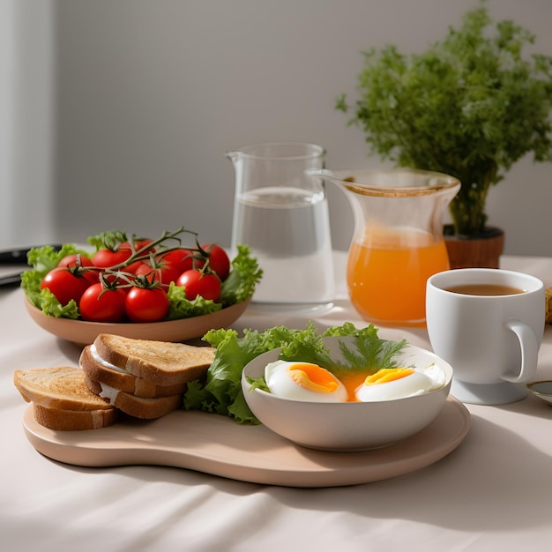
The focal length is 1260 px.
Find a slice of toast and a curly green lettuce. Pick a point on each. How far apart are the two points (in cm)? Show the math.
Slice of toast: at (155, 358), depth ~ 100.5 cm
Curly green lettuce: at (260, 343), depth ~ 100.0 cm
Offset across the image ~ 8.5 cm
Depth offset = 100.5 - 100.0 = 0.5 cm
Straight-line distance = sqrt(offset across the image**2 + depth offset**2) = sqrt(8.5**2 + 0.5**2) = 8.5 cm
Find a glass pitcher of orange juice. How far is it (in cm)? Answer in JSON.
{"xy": [393, 240], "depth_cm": 120.8}
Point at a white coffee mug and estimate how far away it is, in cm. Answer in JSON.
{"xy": [486, 330], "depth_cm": 99.1}
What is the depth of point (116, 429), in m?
0.95
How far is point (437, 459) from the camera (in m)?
0.91
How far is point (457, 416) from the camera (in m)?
0.96
